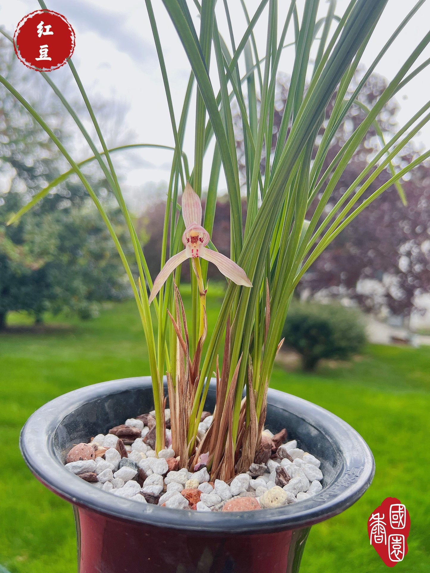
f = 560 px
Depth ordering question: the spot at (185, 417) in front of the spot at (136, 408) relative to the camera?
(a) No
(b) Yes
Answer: (b)
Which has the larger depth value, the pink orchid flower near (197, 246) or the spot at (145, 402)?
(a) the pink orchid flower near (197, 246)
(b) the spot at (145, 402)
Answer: (b)
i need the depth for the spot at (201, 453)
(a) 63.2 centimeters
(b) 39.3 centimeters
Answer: (b)
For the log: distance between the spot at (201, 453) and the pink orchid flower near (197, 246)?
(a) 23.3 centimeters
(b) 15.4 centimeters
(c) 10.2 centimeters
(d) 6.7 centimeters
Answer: (b)
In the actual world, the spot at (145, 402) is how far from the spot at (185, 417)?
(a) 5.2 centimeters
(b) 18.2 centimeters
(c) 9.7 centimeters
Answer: (c)
